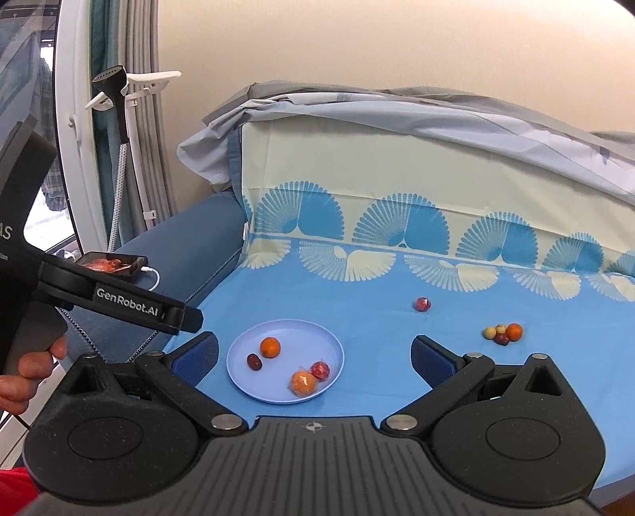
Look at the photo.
Where should a highlight box go to cover the red fruit @ (422,304), right or left?
Right.

Would you be wrong to say the red fruit @ (422,304) is in neither the centre nor the left of the picture?
No.

